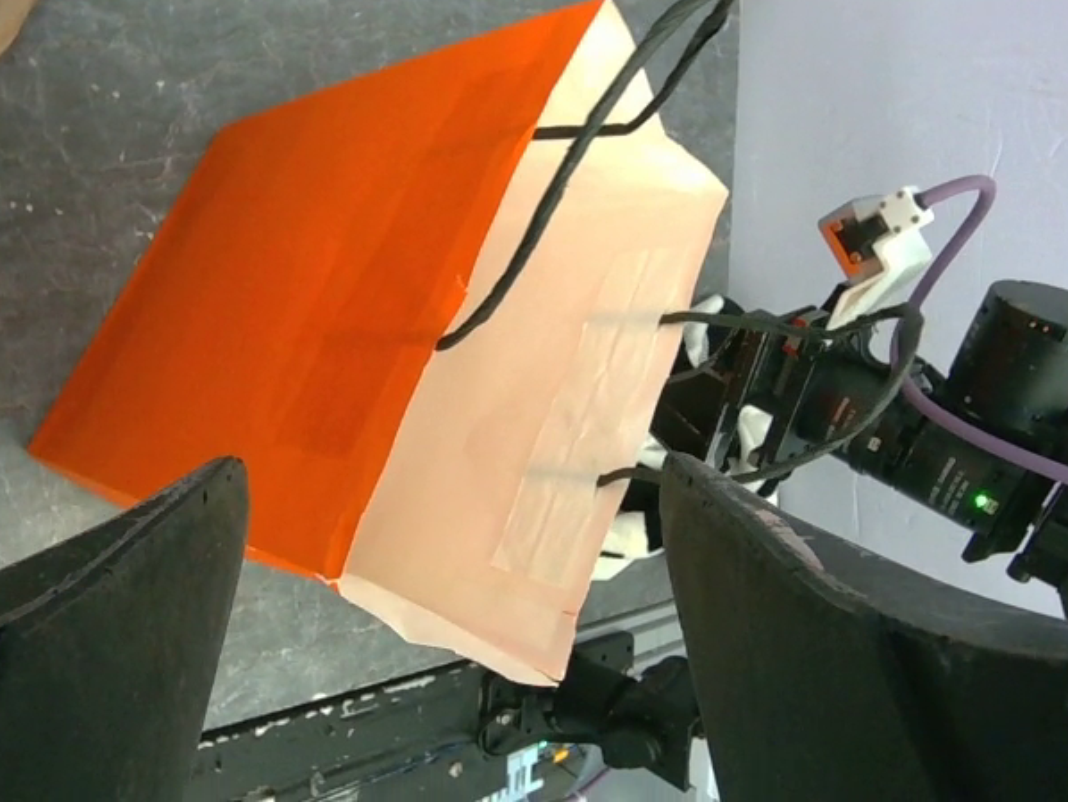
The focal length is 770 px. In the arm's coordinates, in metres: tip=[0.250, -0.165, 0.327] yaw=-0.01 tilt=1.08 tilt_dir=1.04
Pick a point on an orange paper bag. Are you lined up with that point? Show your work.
Orange paper bag: pixel (424, 454)
Where the gripper would land if lowered vertically: (17, 411)
Error right in the picture ~ 0.122 m
Error up in the picture ~ -0.019 m
Picture right, in the arm's axes = (cos(yaw), sin(yaw)) = (cos(-0.01), sin(-0.01)) = (1.000, -0.010)
Picture up, in the arm's axes = (-sin(yaw), cos(yaw)) = (0.010, 1.000)
Move = error right * picture right + error up * picture up = 0.122 * (1.000, -0.010) + (-0.019) * (0.010, 1.000) = (0.122, -0.020) m
New position = tip + move = (0.250, -0.165) + (0.122, -0.020) = (0.372, -0.185) m
Distance to move = sqrt(0.122**2 + (-0.020)**2) = 0.124 m
Lined up (within 0.02 m)? 0.124 >= 0.02, so no
